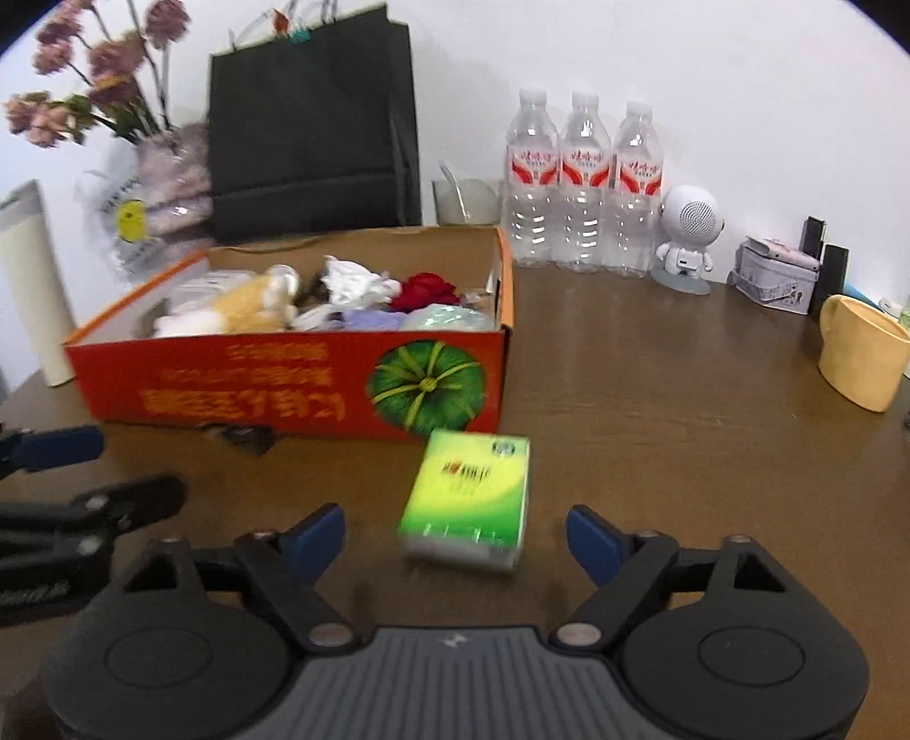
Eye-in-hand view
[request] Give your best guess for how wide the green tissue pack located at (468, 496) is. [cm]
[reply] Close to 5 cm.
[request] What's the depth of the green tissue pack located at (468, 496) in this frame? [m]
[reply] Looks like 0.17 m.
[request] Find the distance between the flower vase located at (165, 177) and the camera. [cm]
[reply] About 39 cm.
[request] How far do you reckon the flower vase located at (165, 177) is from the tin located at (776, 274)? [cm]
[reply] Estimated: 79 cm.
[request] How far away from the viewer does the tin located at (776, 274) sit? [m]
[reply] Depth: 0.40 m.
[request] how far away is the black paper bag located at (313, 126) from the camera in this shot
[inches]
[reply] About 14 in from the camera.
